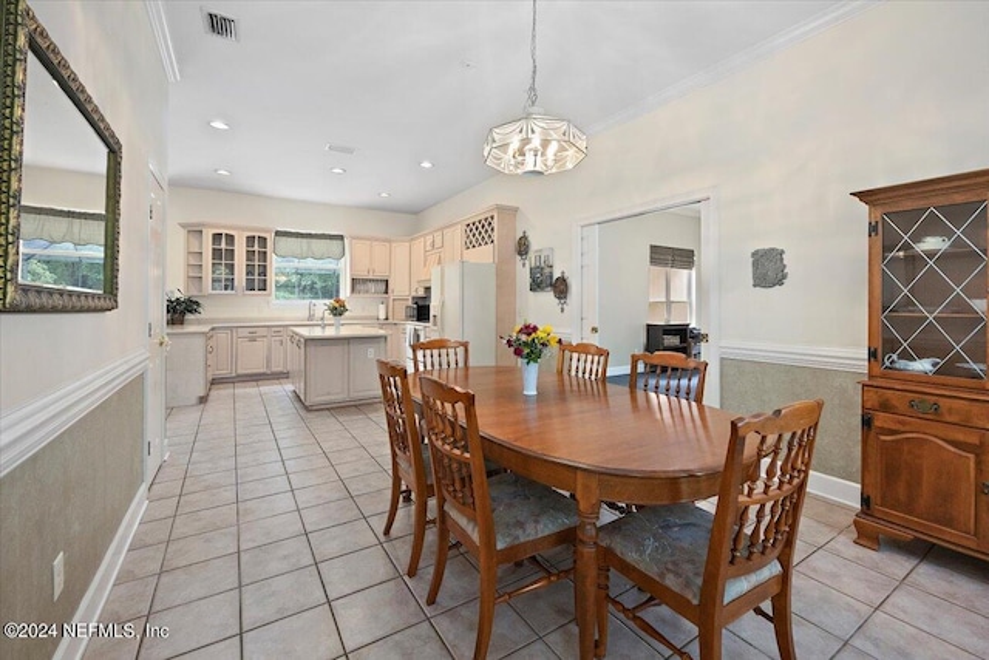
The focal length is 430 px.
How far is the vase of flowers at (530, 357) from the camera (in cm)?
223.8
